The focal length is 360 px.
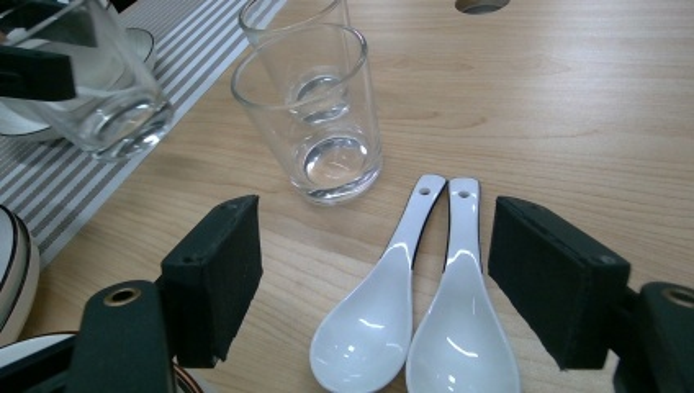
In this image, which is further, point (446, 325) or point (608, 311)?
point (446, 325)

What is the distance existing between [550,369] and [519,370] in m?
0.01

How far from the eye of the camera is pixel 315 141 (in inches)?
7.17

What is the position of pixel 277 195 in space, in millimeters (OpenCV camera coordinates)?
(-47, 0, 246)

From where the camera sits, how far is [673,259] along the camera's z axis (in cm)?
16.4

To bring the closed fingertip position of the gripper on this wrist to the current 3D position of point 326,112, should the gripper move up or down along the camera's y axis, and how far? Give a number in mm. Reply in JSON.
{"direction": "up", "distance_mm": 46}

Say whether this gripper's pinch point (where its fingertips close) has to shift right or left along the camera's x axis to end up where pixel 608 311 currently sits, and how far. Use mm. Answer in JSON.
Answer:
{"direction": "right", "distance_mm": 40}

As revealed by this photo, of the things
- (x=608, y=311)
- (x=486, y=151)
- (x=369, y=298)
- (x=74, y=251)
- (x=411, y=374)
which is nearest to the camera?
(x=608, y=311)

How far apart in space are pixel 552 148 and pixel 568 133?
0.053ft

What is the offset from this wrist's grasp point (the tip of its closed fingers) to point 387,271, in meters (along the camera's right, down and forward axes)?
(0.012, 0.031, 0.069)

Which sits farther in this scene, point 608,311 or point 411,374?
point 411,374

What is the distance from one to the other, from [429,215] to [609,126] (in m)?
0.13

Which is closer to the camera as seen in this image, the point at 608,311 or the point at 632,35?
the point at 608,311

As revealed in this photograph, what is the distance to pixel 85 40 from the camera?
0.22m

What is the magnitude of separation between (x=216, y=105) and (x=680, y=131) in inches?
13.47

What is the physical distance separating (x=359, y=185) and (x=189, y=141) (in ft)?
0.57

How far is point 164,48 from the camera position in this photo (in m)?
0.44

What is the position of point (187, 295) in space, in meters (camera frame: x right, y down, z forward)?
(-0.030, 0.019, 0.067)

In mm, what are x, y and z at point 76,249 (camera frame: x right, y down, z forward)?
(-199, 39, 260)

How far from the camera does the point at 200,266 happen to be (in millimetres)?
66

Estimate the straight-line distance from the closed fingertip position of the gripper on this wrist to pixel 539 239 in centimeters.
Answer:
4.9

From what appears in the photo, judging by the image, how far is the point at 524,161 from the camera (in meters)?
0.22

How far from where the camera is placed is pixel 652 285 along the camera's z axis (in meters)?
0.06

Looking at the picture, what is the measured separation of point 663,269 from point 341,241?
6.18 inches

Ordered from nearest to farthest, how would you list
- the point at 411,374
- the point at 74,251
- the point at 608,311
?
the point at 608,311 → the point at 411,374 → the point at 74,251

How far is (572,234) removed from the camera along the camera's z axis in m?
0.07

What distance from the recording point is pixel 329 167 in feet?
0.66
